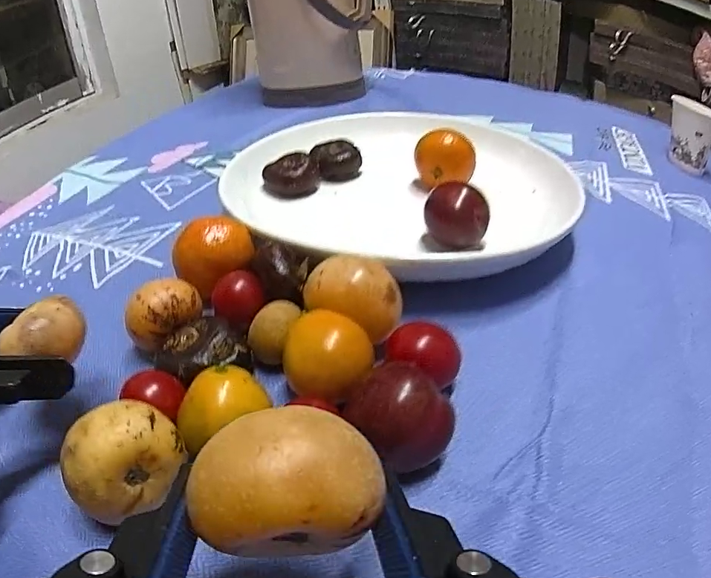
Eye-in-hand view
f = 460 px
the spot at pixel column 332, row 272 farther than the spot at pixel column 417, row 404 by (millimetres)	53
the spot at pixel column 218, row 518 → the spot at pixel column 141, row 56 length (millimetres)	1712
measured depth of the spot at pixel column 141, row 56 (millimetres)	1356
the spot at pixel column 280, row 565/the spot at pixel column 218, row 518 farther from lens	spot at pixel column 280, row 565
